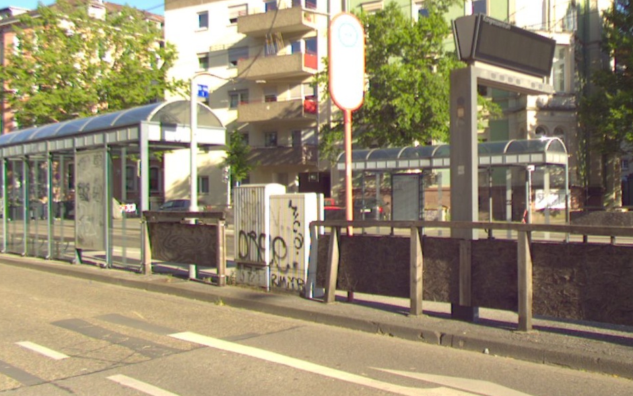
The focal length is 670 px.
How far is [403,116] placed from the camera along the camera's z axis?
31.8 meters

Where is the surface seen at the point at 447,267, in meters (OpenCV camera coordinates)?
(1.40, 0.72, 7.04)

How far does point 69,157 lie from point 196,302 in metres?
8.58

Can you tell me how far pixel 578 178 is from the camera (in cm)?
3709

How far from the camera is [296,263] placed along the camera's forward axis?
894 cm

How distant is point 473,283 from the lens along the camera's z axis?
679cm

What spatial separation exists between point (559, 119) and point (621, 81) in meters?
4.60

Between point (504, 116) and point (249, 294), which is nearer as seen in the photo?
point (249, 294)

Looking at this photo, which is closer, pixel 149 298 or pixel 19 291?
pixel 149 298

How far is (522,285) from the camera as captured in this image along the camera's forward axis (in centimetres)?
624

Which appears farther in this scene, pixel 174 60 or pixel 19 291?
pixel 174 60

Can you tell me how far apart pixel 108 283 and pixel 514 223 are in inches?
302

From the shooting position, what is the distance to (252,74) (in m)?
42.9

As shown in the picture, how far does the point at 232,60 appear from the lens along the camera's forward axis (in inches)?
1816

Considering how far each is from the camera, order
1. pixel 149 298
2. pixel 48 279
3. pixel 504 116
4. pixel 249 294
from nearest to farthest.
pixel 249 294, pixel 149 298, pixel 48 279, pixel 504 116

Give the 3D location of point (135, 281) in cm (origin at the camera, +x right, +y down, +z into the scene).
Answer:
(-282, 129, 1129)

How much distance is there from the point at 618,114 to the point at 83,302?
2510 cm

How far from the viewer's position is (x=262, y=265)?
9478 mm

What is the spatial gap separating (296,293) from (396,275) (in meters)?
1.82

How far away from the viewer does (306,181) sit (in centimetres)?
4677

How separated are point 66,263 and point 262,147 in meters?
30.2

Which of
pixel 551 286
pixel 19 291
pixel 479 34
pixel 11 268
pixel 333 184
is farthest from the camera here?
pixel 333 184

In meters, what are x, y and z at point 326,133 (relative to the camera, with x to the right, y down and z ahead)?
(0.64, -3.20, 34.80)
